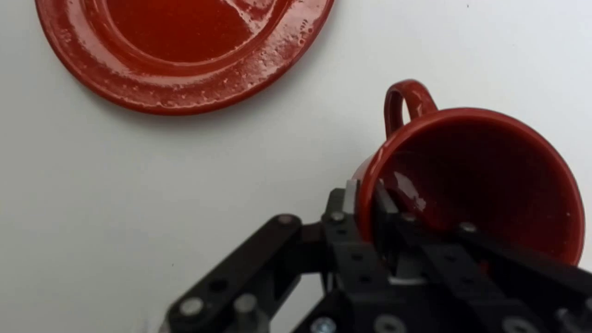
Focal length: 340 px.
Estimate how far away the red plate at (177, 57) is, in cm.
28.4
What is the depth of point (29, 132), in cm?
30.0
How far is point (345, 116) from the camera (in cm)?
27.1
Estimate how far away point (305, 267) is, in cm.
12.1
